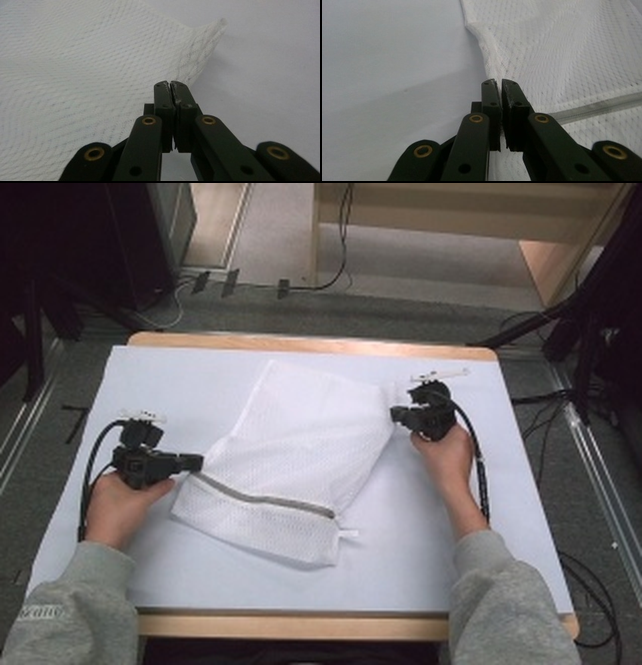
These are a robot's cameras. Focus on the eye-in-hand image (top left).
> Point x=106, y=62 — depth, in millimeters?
Its depth is about 166 millimeters.
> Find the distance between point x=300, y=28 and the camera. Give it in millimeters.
151 millimeters from the camera.
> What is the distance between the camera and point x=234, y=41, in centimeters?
Its depth is about 15.8 centimeters.
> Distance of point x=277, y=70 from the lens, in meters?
0.137 meters from the camera.
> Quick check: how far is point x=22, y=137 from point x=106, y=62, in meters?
Roughly 0.092 meters in a straight line.
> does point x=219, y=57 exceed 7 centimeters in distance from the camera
yep
